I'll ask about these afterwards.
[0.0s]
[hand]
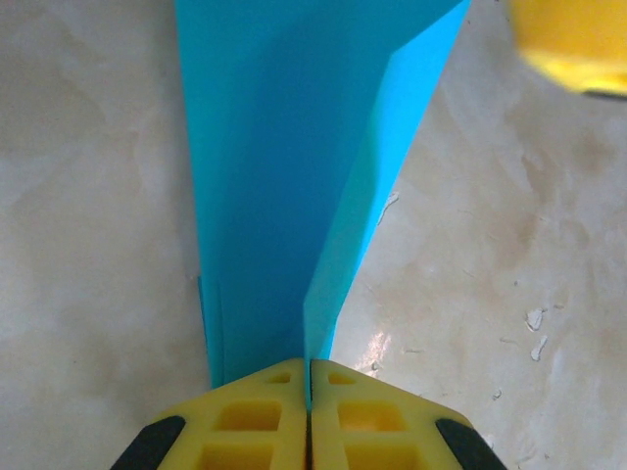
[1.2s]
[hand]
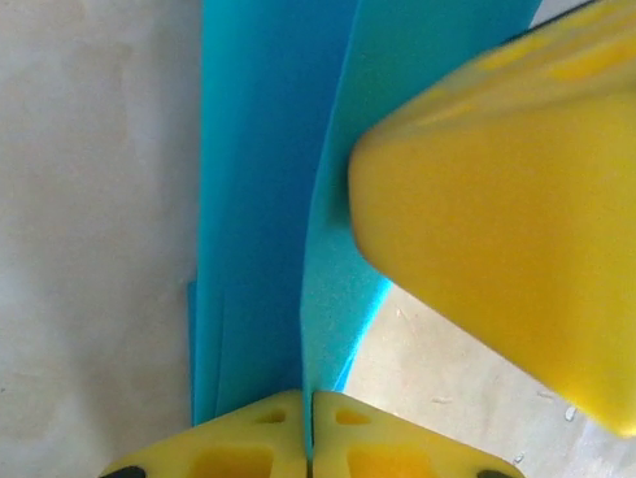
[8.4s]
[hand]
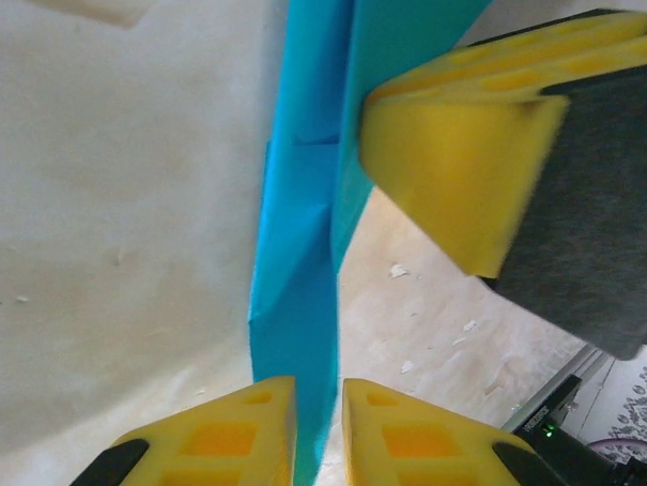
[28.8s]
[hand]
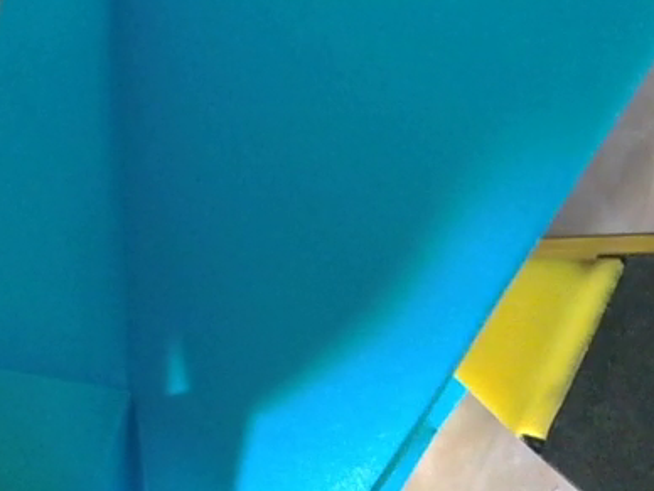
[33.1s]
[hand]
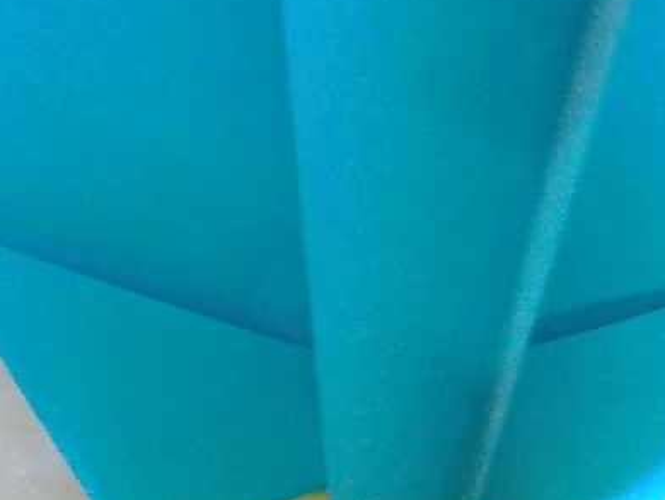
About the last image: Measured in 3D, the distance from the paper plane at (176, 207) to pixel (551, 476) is 6 cm.
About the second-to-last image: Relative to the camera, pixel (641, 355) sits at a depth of 11 cm.
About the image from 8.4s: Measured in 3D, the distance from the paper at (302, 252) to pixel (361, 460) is 5 cm.
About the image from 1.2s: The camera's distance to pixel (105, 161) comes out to 7 cm.
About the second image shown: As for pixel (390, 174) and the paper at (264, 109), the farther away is the paper at (264, 109).
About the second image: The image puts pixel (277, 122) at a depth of 8 cm.
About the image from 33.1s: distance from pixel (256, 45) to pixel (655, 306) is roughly 5 cm
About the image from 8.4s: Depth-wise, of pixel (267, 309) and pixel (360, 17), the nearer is pixel (360, 17).
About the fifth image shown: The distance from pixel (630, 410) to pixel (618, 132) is 3 cm.
